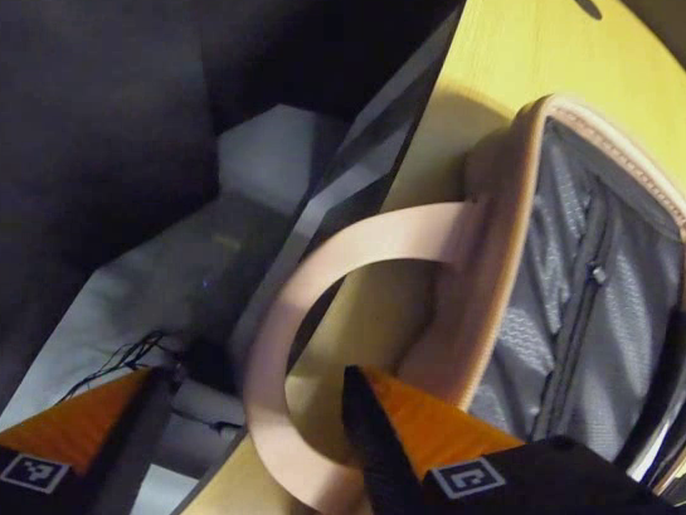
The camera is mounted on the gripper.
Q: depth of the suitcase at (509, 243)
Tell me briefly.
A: I'd say 14.4 cm.
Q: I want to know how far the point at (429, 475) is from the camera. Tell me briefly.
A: About 7.8 cm from the camera.
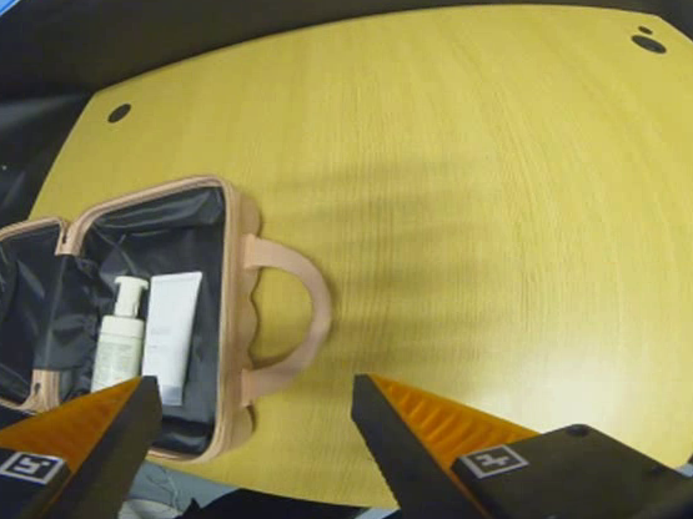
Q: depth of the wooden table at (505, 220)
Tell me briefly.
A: I'd say 32.3 cm.
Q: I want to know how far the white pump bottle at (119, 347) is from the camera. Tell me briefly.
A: About 30.6 cm from the camera.
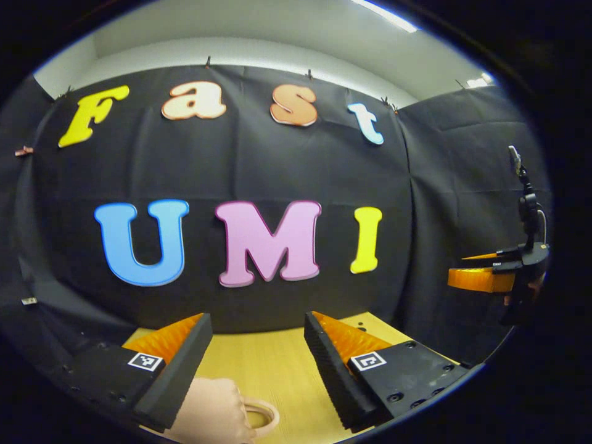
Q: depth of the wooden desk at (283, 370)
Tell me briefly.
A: I'd say 49.1 cm.
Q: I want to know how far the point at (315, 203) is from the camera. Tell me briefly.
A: About 70.9 cm from the camera.
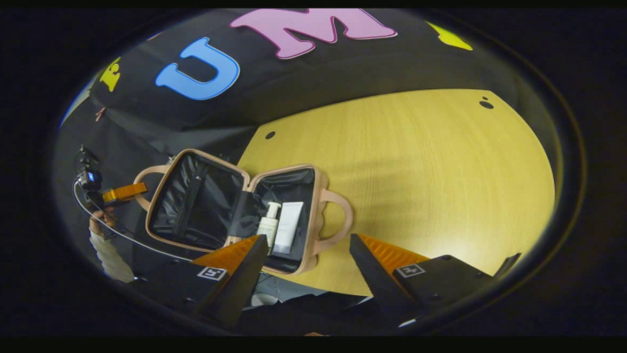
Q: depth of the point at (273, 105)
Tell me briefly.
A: I'd say 60.1 cm.
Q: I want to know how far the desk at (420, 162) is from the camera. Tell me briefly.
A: About 32.2 cm from the camera.
